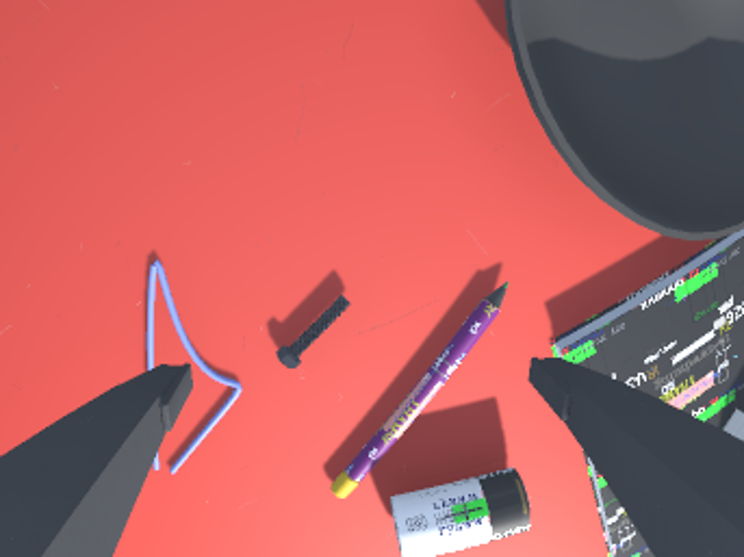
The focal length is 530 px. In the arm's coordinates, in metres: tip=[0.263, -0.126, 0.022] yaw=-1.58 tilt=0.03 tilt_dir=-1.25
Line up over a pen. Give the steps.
Pen: pixel (421, 393)
Going straight down, the gripper lands at: (340, 284)
Gap right in the image ≈ 0.034 m
Gap up in the image ≈ -0.047 m
Image right, in the arm's axes = (cos(yaw), sin(yaw)) = (cos(-1.58), sin(-1.58)) = (-0.009, -1.000)
Image up, in the arm's axes = (-sin(yaw), cos(yaw)) = (1.000, -0.009)
Move = gap right * image right + gap up * image up = 0.034 * (-0.009, -1.000) + (-0.047) * (1.000, -0.009) = (-0.047, -0.034) m
New position = tip + move = (0.263, -0.126) + (-0.047, -0.034) = (0.216, -0.160) m
Distance to move = sqrt((-0.047)^2 + (-0.034)^2) = 0.058 m
Lined up already (within 0.02 m)? 0.058 >= 0.02, so no
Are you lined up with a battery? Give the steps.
Battery: pixel (460, 514)
Going straight down, the gripper lands at: (340, 284)
Gap right in the image ≈ 0.052 m
Gap up in the image ≈ -0.100 m
Image right, in the arm's axes = (cos(yaw), sin(yaw)) = (cos(-1.58), sin(-1.58)) = (-0.009, -1.000)
Image up, in the arm's axes = (-sin(yaw), cos(yaw)) = (1.000, -0.009)
Move = gap right * image right + gap up * image up = 0.052 * (-0.009, -1.000) + (-0.100) * (1.000, -0.009) = (-0.100, -0.051) m
New position = tip + move = (0.263, -0.126) + (-0.100, -0.051) = (0.163, -0.177) m
Distance to move = sqrt((-0.100)^2 + (-0.051)^2) = 0.112 m
Lined up (within 0.02 m)? 0.112 >= 0.02, so no
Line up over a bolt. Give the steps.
Bolt: pixel (311, 334)
Going straight down, the gripper lands at: (340, 284)
Gap right in the image ≈ -0.013 m
Gap up in the image ≈ -0.019 m
Image right, in the arm's axes = (cos(yaw), sin(yaw)) = (cos(-1.58), sin(-1.58)) = (-0.009, -1.000)
Image up, in the arm's axes = (-sin(yaw), cos(yaw)) = (1.000, -0.009)
Move = gap right * image right + gap up * image up = -0.013 * (-0.009, -1.000) + (-0.019) * (1.000, -0.009) = (-0.019, 0.013) m
New position = tip + move = (0.263, -0.126) + (-0.019, 0.013) = (0.244, -0.113) m
Distance to move = sqrt((-0.019)^2 + 0.013^2) = 0.023 m
Lined up already (within 0.02 m)? 0.023 >= 0.02, so no
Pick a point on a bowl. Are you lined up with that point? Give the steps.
Bowl: pixel (660, 37)
Going straight down, the gripper lands at: (340, 284)
Gap right in the image ≈ 0.148 m
Gap up in the image ≈ 0.113 m
Image right, in the arm's axes = (cos(yaw), sin(yaw)) = (cos(-1.58), sin(-1.58)) = (-0.009, -1.000)
Image up, in the arm's axes = (-sin(yaw), cos(yaw)) = (1.000, -0.009)
Move = gap right * image right + gap up * image up = 0.148 * (-0.009, -1.000) + 0.113 * (1.000, -0.009) = (0.112, -0.149) m
New position = tip + move = (0.263, -0.126) + (0.112, -0.149) = (0.375, -0.275) m
Distance to move = sqrt(0.112^2 + (-0.149)^2) = 0.186 m
Lined up (within 0.02 m)? 0.186 >= 0.02, so no
